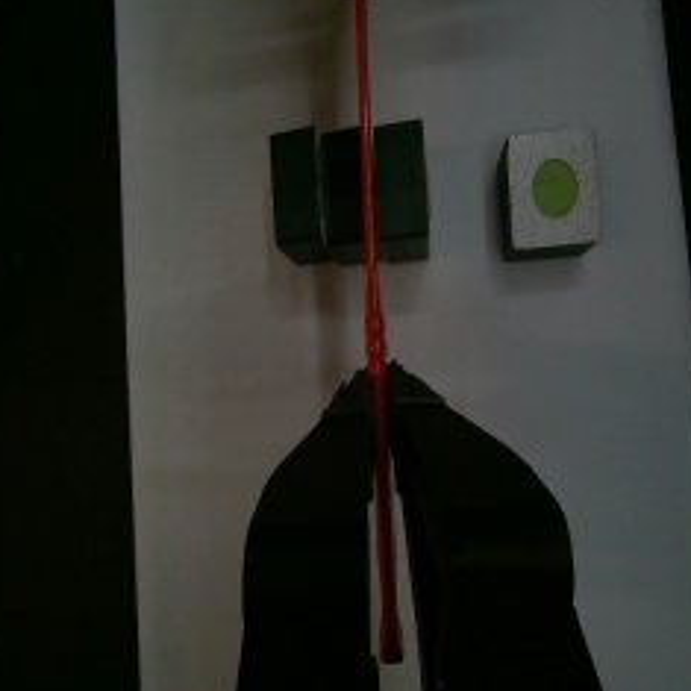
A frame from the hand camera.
the depth at the dark sushi roll at <407, 195>? (in millimetres) 181
how far away is the spot at pixel <577, 592> from the camera in this shot
(in millimetres) 199
Need to know if the spot at pixel <354, 248> is further from the camera than the spot at pixel <107, 148>. Return a boolean. False
Of the spot at pixel <74, 69> and the spot at pixel <642, 392>, which one is farther from the camera? spot at pixel <74, 69>
Tell me the distance from the viewpoint to the spot at pixel <148, 33>. (in millimetres) 246
